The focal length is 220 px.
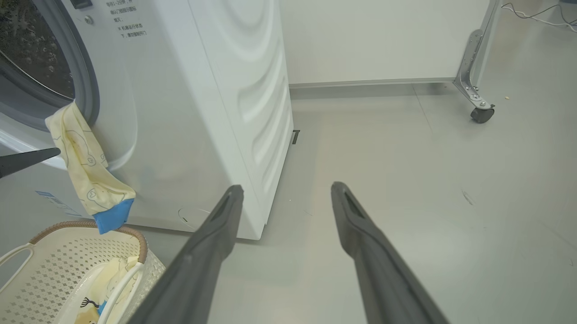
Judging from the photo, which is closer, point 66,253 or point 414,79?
point 66,253

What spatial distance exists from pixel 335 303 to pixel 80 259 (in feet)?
1.832

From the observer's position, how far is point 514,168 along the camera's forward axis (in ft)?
1.847

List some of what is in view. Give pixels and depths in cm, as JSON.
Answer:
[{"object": "washing machine", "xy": [216, 89], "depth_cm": 28.2}]

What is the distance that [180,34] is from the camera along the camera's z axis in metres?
0.214

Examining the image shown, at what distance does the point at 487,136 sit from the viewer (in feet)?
2.168

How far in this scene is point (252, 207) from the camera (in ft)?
1.374

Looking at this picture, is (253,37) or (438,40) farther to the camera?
(438,40)

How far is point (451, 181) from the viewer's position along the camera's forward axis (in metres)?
0.562

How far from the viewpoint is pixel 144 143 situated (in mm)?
310

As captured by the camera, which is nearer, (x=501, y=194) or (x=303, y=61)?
(x=501, y=194)

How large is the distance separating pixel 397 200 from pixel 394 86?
590 mm

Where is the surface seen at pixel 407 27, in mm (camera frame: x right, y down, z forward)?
(389, -433, 713)

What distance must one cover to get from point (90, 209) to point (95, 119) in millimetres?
153

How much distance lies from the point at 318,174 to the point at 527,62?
1158mm

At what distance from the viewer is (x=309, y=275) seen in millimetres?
434

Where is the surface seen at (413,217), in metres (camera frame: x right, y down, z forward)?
(0.285, 0.133, 0.502)

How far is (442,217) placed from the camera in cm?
49.5
